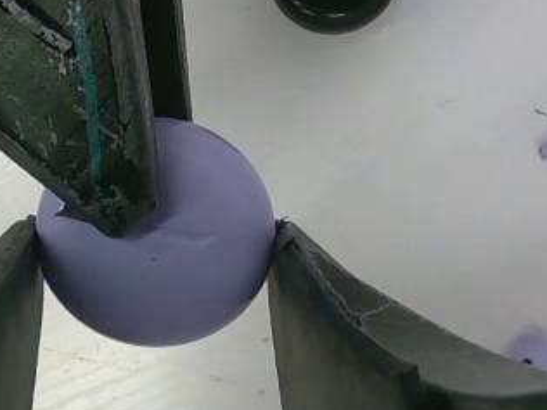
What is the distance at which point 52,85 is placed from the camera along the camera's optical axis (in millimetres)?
106

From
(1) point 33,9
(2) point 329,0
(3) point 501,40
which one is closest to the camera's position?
(1) point 33,9

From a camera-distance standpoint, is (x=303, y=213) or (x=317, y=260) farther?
(x=303, y=213)

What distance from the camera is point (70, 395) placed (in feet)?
0.882

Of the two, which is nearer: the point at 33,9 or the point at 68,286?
the point at 33,9

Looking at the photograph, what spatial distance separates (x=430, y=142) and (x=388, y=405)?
203mm

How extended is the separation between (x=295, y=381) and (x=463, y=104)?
0.172 metres

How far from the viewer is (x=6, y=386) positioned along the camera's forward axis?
104 mm

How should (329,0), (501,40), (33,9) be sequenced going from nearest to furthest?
(33,9), (329,0), (501,40)

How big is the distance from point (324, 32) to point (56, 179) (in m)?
0.158

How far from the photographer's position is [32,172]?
0.115 metres

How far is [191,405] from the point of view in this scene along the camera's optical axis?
0.271 meters

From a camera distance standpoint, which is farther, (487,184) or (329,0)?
(487,184)

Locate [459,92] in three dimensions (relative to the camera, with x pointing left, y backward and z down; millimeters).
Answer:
(-70, -269, -43)

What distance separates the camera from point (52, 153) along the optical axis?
113mm

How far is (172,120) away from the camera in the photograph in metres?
0.133

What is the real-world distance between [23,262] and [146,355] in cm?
16.1

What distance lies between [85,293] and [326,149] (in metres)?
0.153

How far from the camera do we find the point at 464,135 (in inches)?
10.61

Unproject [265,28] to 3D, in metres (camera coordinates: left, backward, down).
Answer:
(0.003, -0.264, -0.069)

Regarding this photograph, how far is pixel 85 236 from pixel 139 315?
0.065ft

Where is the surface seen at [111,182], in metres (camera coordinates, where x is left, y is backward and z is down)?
(0.028, -0.116, -0.004)

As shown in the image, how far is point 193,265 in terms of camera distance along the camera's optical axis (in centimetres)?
13.1
